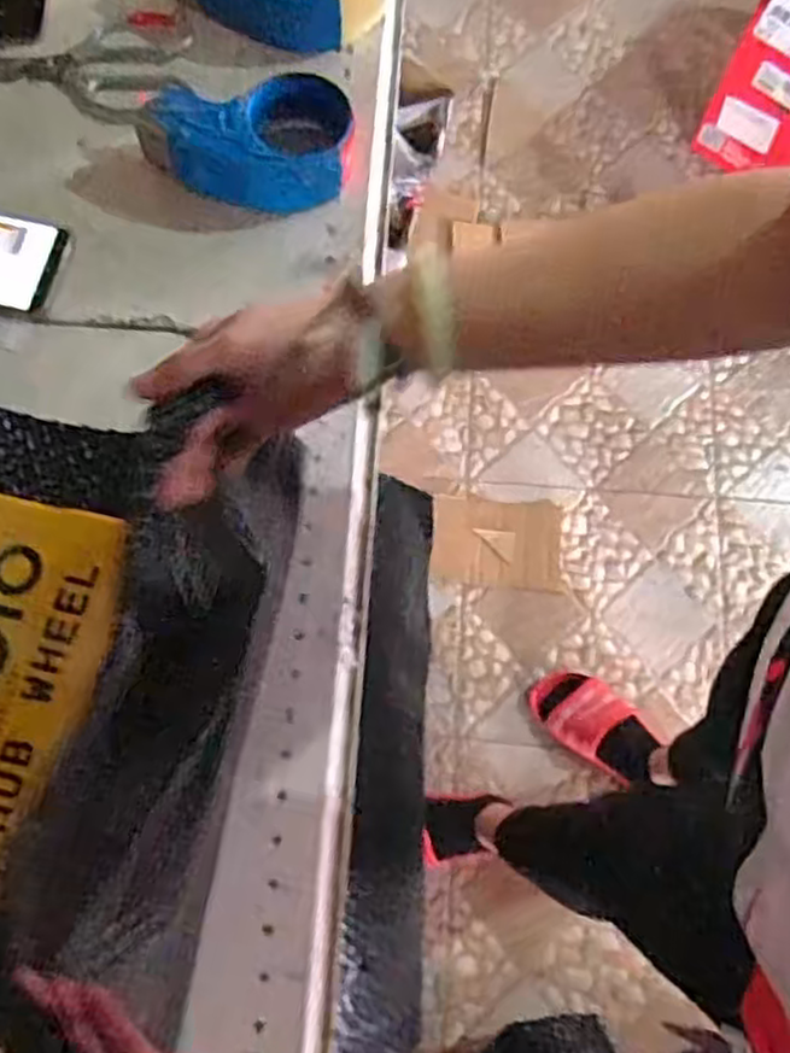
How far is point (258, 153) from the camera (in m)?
0.635
